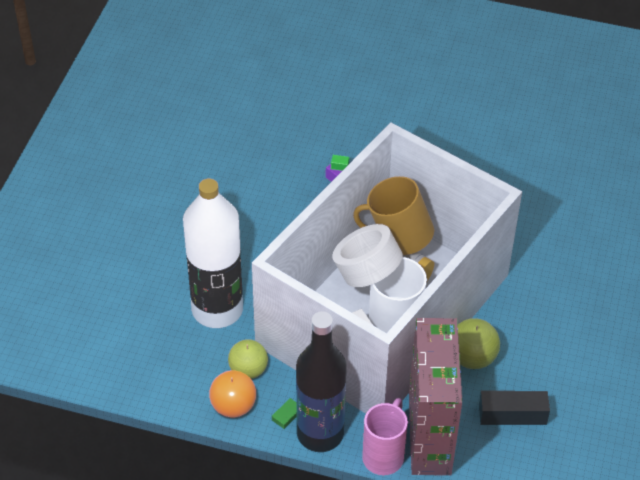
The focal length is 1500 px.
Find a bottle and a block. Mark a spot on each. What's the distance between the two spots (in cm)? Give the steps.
Bottle: at (320, 389), depth: about 223.7 cm
Block: at (285, 414), depth: about 240.2 cm
Offset across the image: about 8.0 cm
Depth offset = 240.2 - 223.7 = 16.5 cm
Straight-line distance = sqrt(offset across the image^2 + depth offset^2) = sqrt(8.0^2 + 16.5^2) = 18.3 cm
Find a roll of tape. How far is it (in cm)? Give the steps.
Pixel: (367, 255)
Opposite edges: (339, 269), (395, 241)
Size in the image = sqrt((395 - 339)^2 + (269 - 241)^2) = 63 px
True size: about 10.1 cm
Distance = focal length * true size / size in the image = 1500 * 10.1 / 63 = 240.5 cm
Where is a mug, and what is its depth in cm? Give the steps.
Pixel: (400, 213)
Opposite edges: (370, 193), (433, 234)
Size in the image = sqrt((433 - 370)^2 + (234 - 193)^2) = 75 px
True size: about 12.9 cm
Distance = focal length * true size / size in the image = 1500 * 12.9 / 75 = 258.0 cm
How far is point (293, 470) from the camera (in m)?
3.246
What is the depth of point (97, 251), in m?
2.632
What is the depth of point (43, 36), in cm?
411.4
